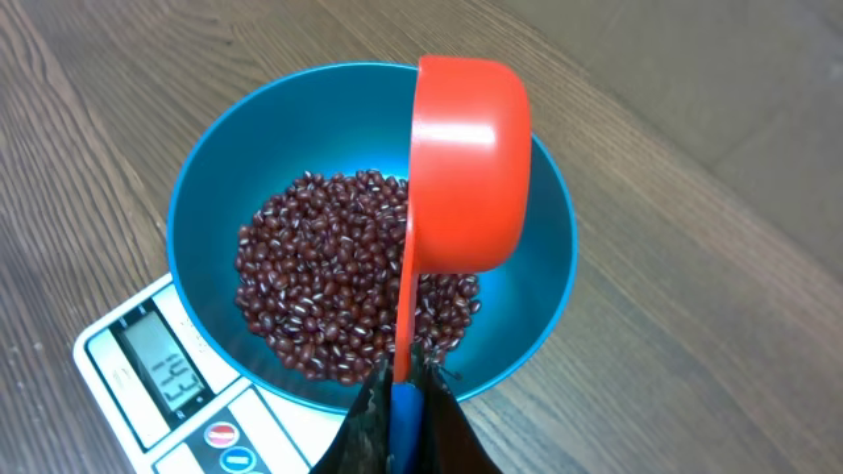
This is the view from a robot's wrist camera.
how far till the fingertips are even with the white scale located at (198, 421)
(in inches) Roughly 3.0 inches ahead of the tips.
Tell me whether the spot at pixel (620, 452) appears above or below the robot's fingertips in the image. In the image, the spot at pixel (620, 452) is below the robot's fingertips.
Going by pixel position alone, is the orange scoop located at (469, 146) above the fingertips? Yes.
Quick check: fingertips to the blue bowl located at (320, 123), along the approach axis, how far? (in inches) That'd be 6.4 inches.
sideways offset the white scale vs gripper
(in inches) For the white scale: 4.2 inches to the left.
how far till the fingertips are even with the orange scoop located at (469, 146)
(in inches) 1.1 inches in the pointing direction.
